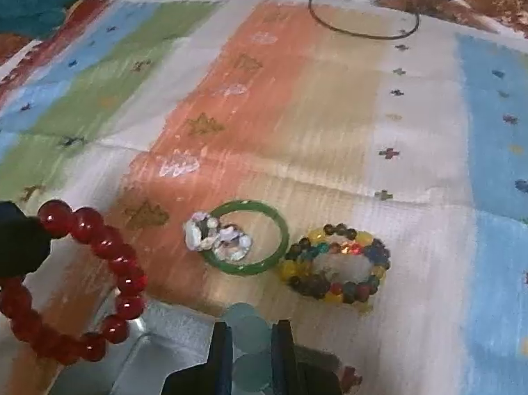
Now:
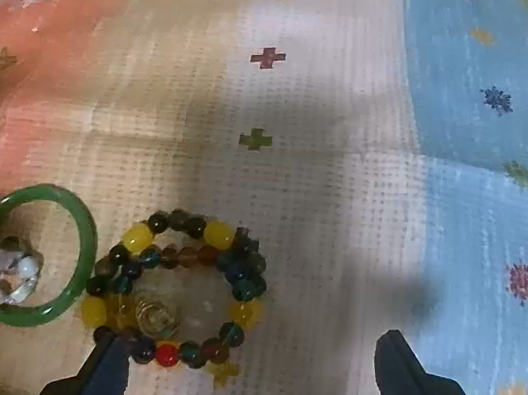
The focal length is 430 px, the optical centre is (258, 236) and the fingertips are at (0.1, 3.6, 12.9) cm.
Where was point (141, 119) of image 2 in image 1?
[317, 176]
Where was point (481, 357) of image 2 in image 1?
[510, 317]
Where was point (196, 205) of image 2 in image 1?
[350, 223]
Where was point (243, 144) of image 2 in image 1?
[376, 196]
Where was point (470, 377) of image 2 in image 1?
[503, 327]
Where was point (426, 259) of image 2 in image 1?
[476, 260]
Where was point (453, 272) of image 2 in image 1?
[491, 270]
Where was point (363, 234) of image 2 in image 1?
[442, 246]
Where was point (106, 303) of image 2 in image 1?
[297, 265]
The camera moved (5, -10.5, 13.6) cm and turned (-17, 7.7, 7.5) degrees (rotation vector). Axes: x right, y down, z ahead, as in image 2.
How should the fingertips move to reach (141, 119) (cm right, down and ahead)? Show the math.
Same point in image 1: (317, 176)
Lens distortion: too large to triangulate
Depth ≈ 21.7 cm
Right of the camera ≈ -6.2 cm
Down from the camera ≈ -6.2 cm
From the fingertips = (right, down, depth) - fingertips = (-6.2, -6.2, 21.7) - (0.1, 3.6, 12.9) = (-6.3, -9.8, 8.8) cm
Is that point where the fingertips would close? no
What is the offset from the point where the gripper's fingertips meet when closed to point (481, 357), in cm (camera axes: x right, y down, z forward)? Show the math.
Same point in image 1: (510, 317)
Lens distortion: significant, but it mostly cancels in the depth
Without the rotation = (510, 317) rotated by (17, -7.7, -7.5) degrees = (437, 160)
Parallax in y = 160 - 357 = -197 px
Pixels from centre = 160 - 236 = -76 px
Depth = (focal length · move down - pixels from centre · move ahead) / parallax = (430 · (-10.5) - (-76) · 13.6) / (-197) = (-4515 - (-1033.6)) / (-197) = -3481.4 / (-197) = 17.7 cm
Right of the camera ≈ 10.5 cm
Down from the camera ≈ 5.8 cm
From the fingertips = (right, down, depth) - fingertips = (10.5, 5.8, 17.7) - (0.1, 3.6, 12.9) = (10.4, 2.2, 4.8) cm
Is that point where the fingertips would close? no
